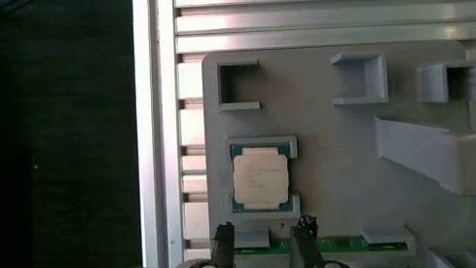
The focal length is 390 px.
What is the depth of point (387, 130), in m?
0.29
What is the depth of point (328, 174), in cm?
31.8
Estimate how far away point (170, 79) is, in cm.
33.4
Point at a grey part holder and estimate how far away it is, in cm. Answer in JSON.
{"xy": [468, 163], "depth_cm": 17.7}
